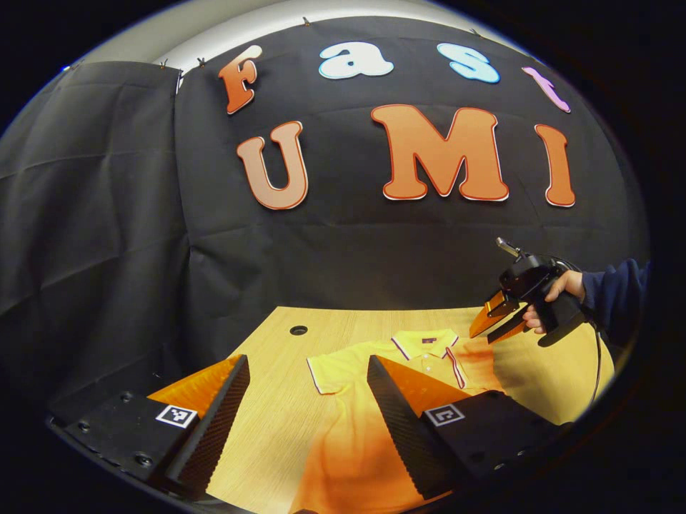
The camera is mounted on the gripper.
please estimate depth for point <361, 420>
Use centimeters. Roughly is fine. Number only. 32
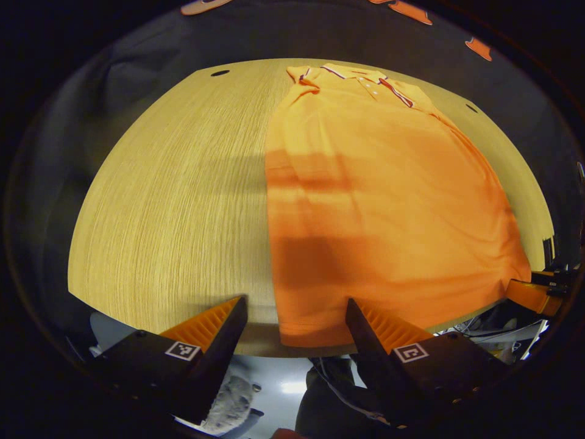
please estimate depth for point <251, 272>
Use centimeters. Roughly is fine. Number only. 16
